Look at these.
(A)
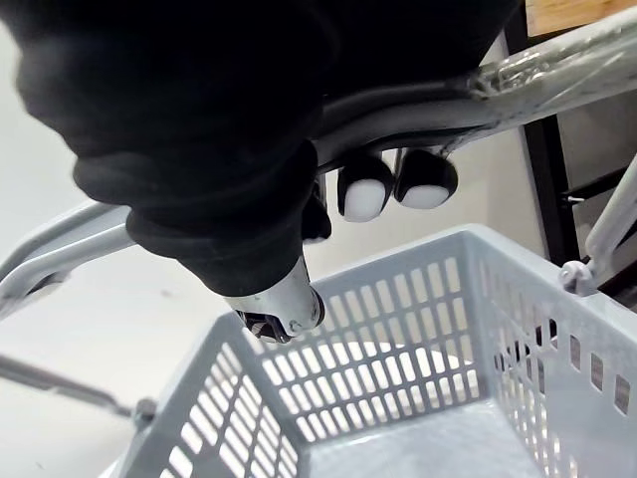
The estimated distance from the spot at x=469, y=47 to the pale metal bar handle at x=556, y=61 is 5 centimeters.
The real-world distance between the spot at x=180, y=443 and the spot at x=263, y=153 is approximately 25 centimeters.
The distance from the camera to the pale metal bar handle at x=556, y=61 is 9 centimeters.
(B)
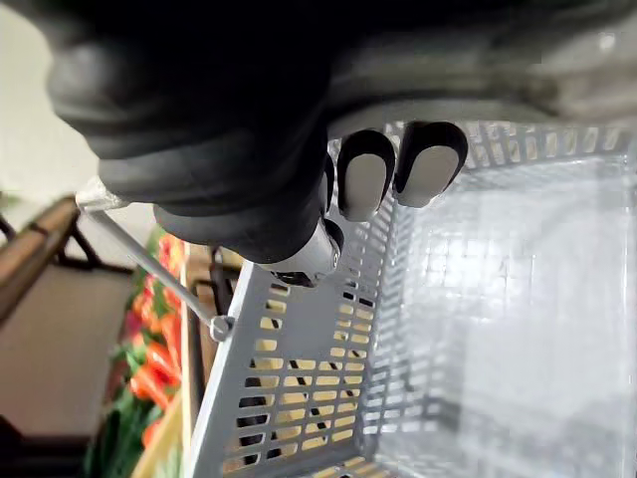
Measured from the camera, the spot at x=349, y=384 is 32 centimeters away.
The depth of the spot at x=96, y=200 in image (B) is 14 centimeters.
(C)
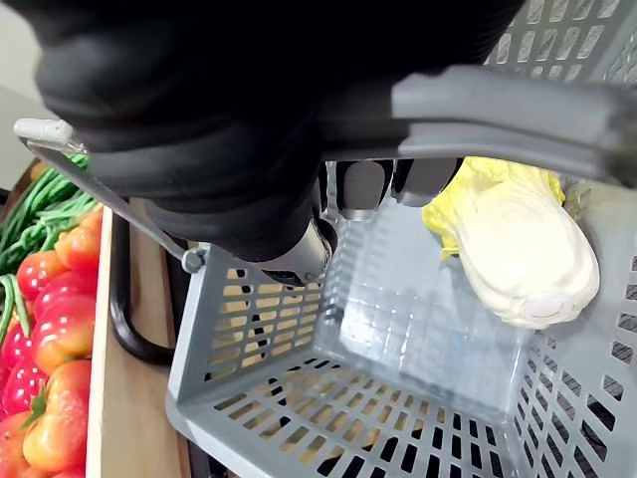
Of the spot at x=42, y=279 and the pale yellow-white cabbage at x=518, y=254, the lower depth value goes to the pale yellow-white cabbage at x=518, y=254.
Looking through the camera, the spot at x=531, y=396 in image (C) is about 23 centimeters away.
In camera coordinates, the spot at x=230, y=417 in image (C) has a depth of 24 centimeters.
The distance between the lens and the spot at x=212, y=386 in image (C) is 24 centimeters.
